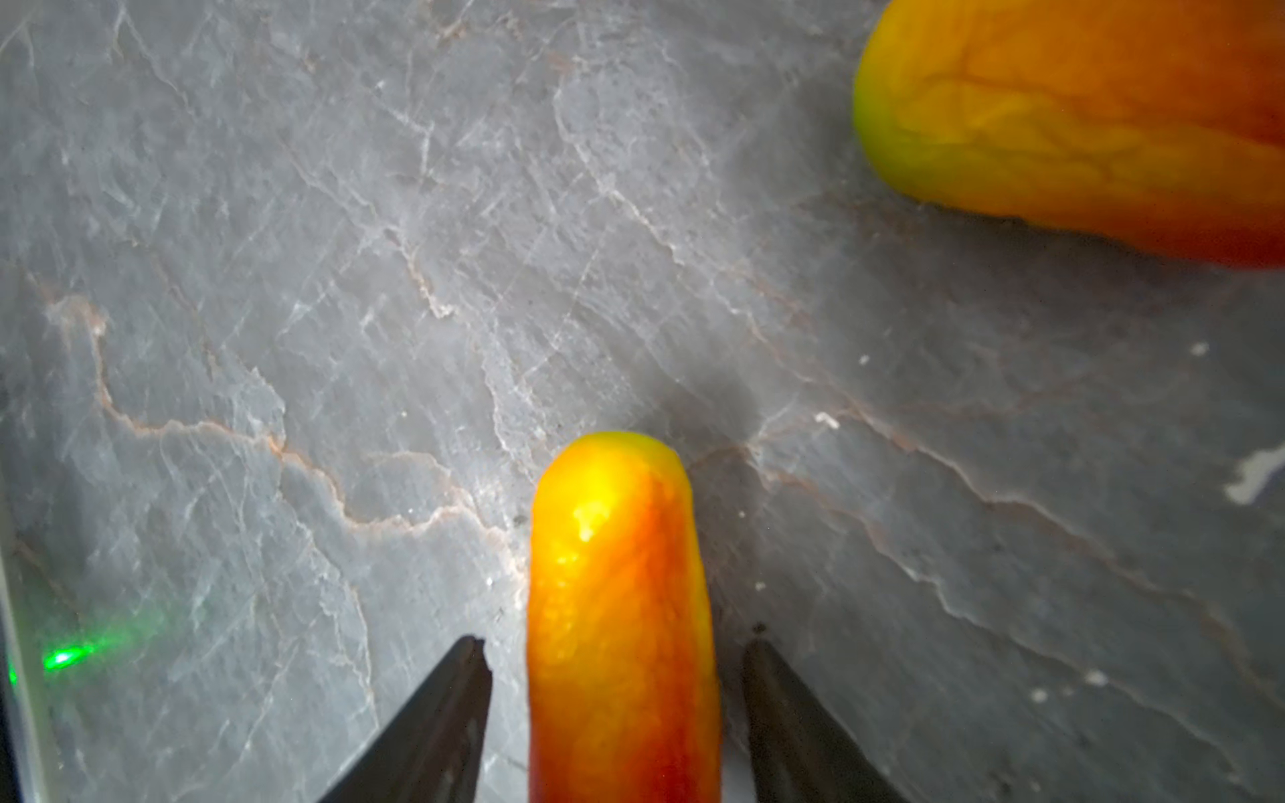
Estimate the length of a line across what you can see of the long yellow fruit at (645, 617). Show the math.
Physical size ≈ 3.4 cm
Opposite edges: (527, 620), (710, 616)
Size in the image = √((710 − 527)² + (620 − 616)²) = 183 px
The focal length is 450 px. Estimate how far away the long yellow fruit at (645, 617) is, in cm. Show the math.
Depth = focal length × physical size ÷ size in the image = 450 × 3.4 ÷ 183 = 8.4 cm
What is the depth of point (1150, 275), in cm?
8.7
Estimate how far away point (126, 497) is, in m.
0.162
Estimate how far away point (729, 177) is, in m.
0.111
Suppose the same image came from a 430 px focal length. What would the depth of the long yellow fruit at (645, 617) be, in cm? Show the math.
Depth = focal length × physical size ÷ size in the image = 430 × 3.4 ÷ 183 = 8.0 cm
